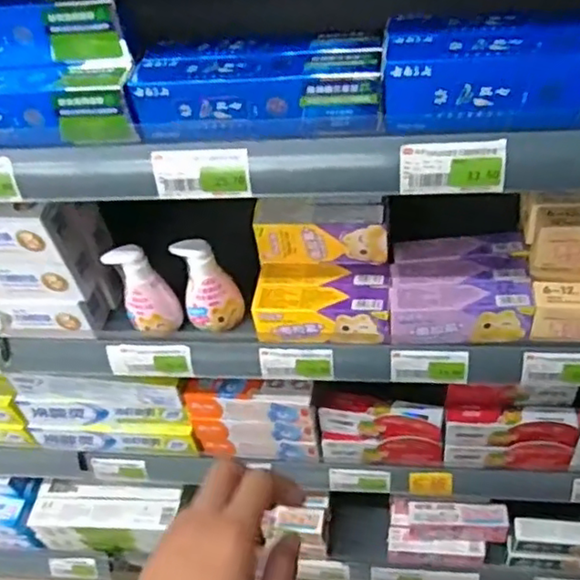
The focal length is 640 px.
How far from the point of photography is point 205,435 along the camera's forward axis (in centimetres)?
85.3

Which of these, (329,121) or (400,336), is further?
(400,336)

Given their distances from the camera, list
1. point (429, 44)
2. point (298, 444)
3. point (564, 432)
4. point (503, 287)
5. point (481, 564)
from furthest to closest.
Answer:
point (481, 564), point (298, 444), point (564, 432), point (503, 287), point (429, 44)

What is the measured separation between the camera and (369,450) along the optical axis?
82.5cm

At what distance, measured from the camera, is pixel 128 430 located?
87.2cm

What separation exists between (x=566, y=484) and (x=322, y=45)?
63.8 centimetres

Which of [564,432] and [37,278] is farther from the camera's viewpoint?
[564,432]

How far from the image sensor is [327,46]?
1.667 feet

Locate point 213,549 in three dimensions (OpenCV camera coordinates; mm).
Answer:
(-42, 145, 353)

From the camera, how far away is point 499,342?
65.5 cm

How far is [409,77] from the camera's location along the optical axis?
465mm

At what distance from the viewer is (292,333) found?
0.673 m

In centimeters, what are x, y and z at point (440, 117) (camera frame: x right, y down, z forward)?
(11.5, -13.1, 48.3)

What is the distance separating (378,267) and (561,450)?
1.117ft

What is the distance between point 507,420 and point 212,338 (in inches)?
14.73

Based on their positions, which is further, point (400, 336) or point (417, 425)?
point (417, 425)

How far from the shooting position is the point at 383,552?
0.955 m

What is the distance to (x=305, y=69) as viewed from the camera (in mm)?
485

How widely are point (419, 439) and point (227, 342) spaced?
282mm

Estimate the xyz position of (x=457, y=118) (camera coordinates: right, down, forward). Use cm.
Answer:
(12.7, -13.0, 48.1)

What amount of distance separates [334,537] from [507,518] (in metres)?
0.280

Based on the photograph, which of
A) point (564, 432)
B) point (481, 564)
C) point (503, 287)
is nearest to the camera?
point (503, 287)

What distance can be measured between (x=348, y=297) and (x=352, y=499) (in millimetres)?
474
